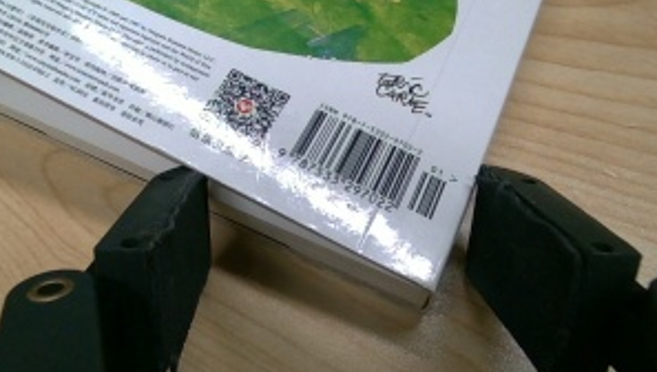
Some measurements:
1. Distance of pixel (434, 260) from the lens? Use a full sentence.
Pixel (434, 260) lies at roughly 3.2 inches from the camera.
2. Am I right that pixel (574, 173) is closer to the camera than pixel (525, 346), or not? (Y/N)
N.
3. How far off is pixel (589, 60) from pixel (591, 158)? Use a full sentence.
The direct distance between pixel (591, 158) and pixel (589, 60) works out to 1.3 inches.
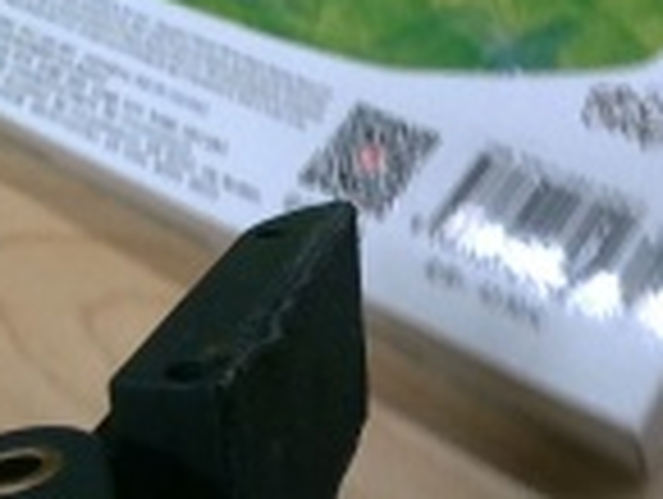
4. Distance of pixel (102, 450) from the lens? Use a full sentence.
Pixel (102, 450) lies at roughly 2.8 inches from the camera.
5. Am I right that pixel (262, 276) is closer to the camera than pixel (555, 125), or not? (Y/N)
Y.
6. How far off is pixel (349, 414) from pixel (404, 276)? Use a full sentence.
The direct distance between pixel (404, 276) and pixel (349, 414) works out to 1.5 inches.
